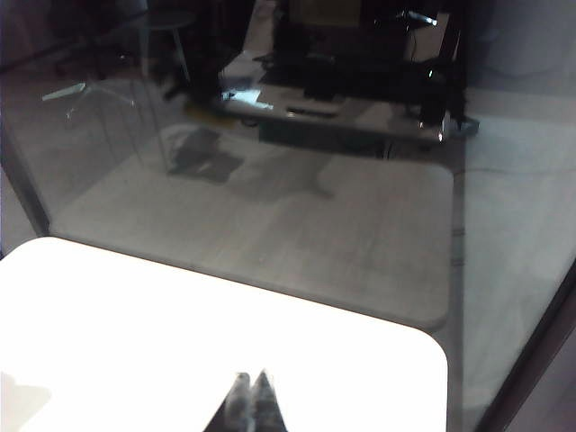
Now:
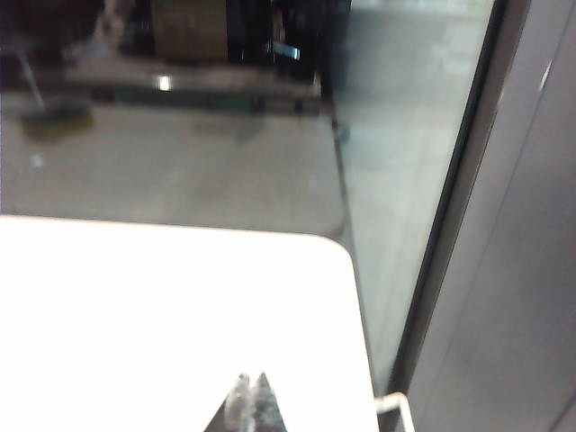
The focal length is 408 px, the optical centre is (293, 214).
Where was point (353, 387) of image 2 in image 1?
out of view
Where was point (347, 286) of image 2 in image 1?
[440, 390]
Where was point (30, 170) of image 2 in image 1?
[208, 246]
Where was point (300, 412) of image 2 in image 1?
out of view
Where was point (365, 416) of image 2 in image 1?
out of view
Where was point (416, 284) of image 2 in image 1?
[508, 376]
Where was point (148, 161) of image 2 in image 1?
[291, 254]
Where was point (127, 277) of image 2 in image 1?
[269, 346]
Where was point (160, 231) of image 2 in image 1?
[293, 302]
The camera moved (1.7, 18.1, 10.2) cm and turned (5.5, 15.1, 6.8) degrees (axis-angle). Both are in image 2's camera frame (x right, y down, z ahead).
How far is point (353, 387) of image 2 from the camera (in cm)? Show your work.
Same point in image 1: out of view, so can't triangulate
Depth by eye ≈ 32.2 cm
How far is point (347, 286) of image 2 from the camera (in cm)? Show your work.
Same point in image 1: (440, 390)
Lens distortion: small
With the camera's turn undone = (440, 390) rotated by (-5.5, -15.1, -6.8) degrees = (352, 413)
Parallax in y = 413 - 286 = 127 px
Pixels from centre = 413 - 214 = 199 px
Depth = (focal length · move down - pixels from centre · move ahead) / parallax = (408 · 18.1 - 199 · 10.2) / 127 = (7384.8 - 2029.8) / 127 = 5355 / 127 = 42.2 cm
